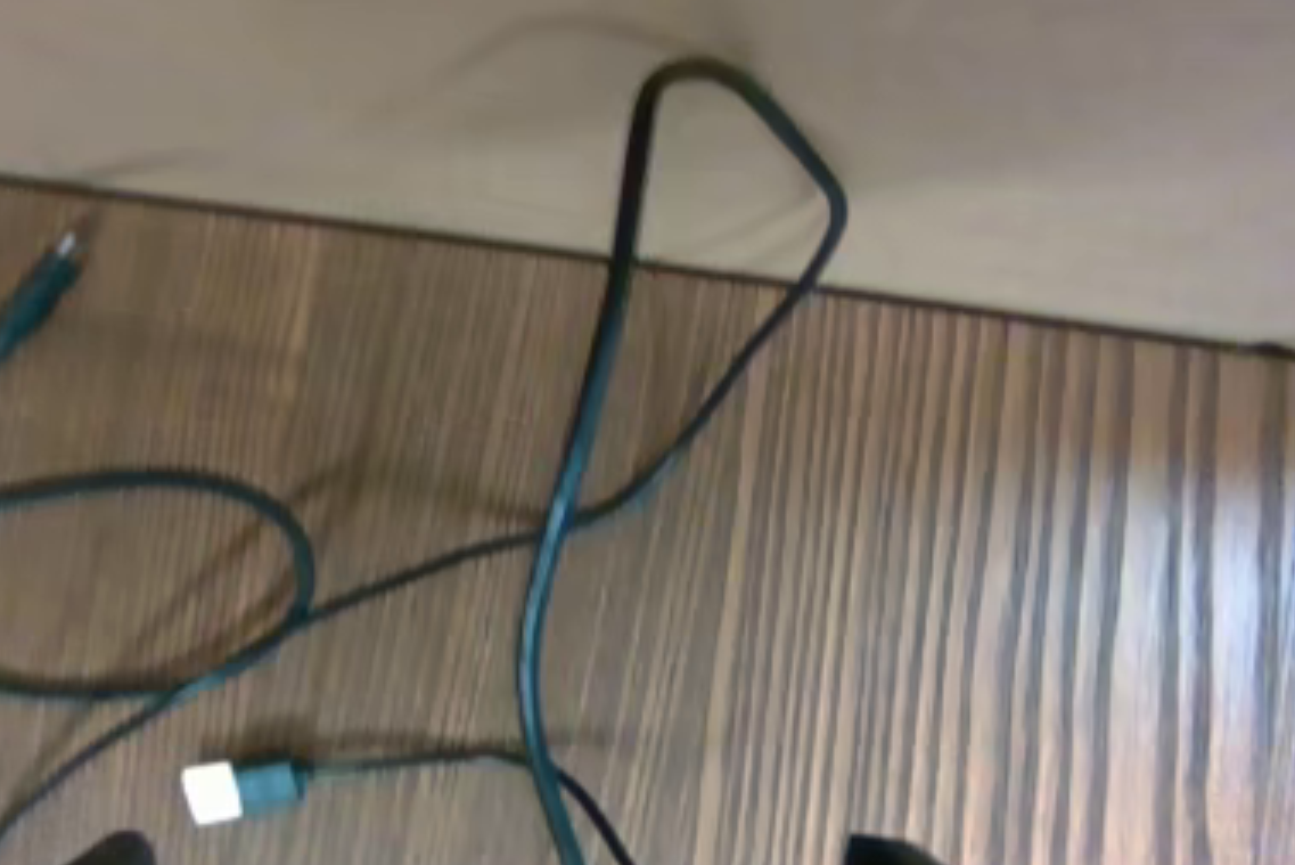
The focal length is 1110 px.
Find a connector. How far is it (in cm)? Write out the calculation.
Location: (234, 791)
Endpoints: (185, 799), (309, 774)
Span in pixels = sqrt((309 - 185)^2 + (799 - 774)^2) = 126 px
True span ≈ 3.3 cm
Depth = focal length * true span / span in pixels = 1110 * 3.3 / 126 = 29.1 cm
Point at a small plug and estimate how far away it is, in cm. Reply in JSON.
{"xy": [52, 278], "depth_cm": 29.8}
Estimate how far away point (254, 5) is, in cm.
18.5
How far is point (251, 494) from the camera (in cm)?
29.7
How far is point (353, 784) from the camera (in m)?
0.291
